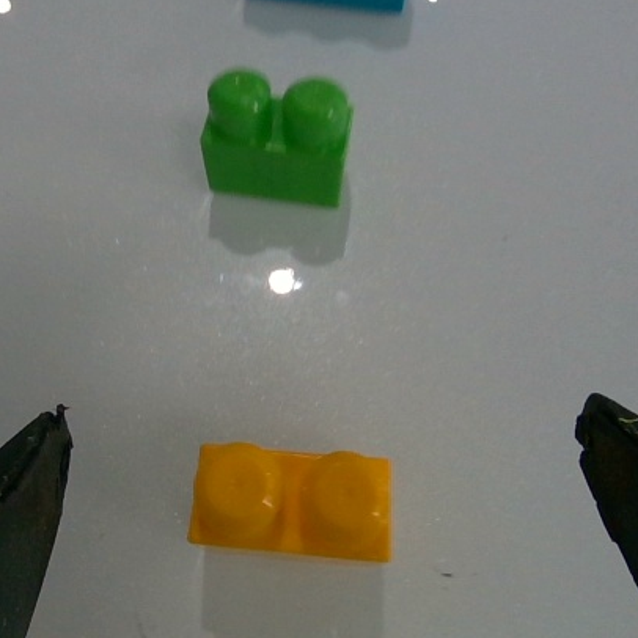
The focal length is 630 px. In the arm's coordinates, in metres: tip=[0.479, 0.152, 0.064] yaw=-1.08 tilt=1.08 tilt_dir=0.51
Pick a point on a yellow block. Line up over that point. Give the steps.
Yellow block: at (293, 505)
Going straight down, the gripper lands at: (284, 520)
Gap right in the picture ≈ 0.003 m
Gap up in the picture ≈ 0.005 m
Picture right, in the arm's axes = (cos(yaw), sin(yaw)) = (cos(-1.08), sin(-1.08)) = (0.471, -0.882)
Picture up, in the arm's axes = (-sin(yaw), cos(yaw)) = (0.882, 0.471)
Move = gap right × picture right + gap up × picture up = 0.003 × (0.471, -0.882) + 0.005 × (0.882, 0.471) = (0.006, 0.000) m
Goal = tip + move = (0.479, 0.152) + (0.006, 0.000) = (0.485, 0.152) m
Distance to move = √(0.006² + 0.000²) = 0.006 m
Lined up to begin with (within 0.02 m)? 0.006 < 0.02, so yes
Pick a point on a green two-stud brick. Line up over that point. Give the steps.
Green two-stud brick: at (277, 140)
Going straight down, the gripper lands at: (284, 520)
Gap right in the picture ≈ -0.001 m
Gap up in the picture ≈ 0.156 m
Picture right, in the arm's axes = (cos(yaw), sin(yaw)) = (cos(-1.08), sin(-1.08)) = (0.471, -0.882)
Picture up, in the arm's axes = (-sin(yaw), cos(yaw)) = (0.882, 0.471)
Move = gap right × picture right + gap up × picture up = -0.001 × (0.471, -0.882) + 0.156 × (0.882, 0.471) = (0.137, 0.074) m
Goal = tip + move = (0.479, 0.152) + (0.137, 0.074) = (0.616, 0.226) m
Distance to move = √(0.137² + 0.074²) = 0.156 m
Lined up to begin with (within 0.02 m)? 0.156 ≥ 0.02, so no
